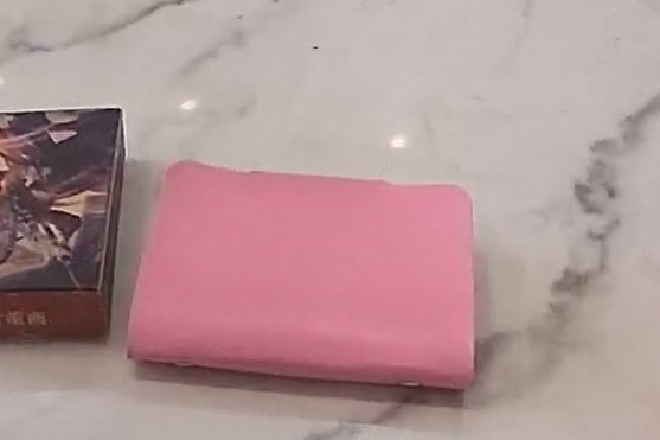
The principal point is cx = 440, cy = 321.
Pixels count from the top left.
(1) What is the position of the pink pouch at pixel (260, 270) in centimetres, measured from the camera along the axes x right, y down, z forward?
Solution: [-4.4, -0.7, 26.1]
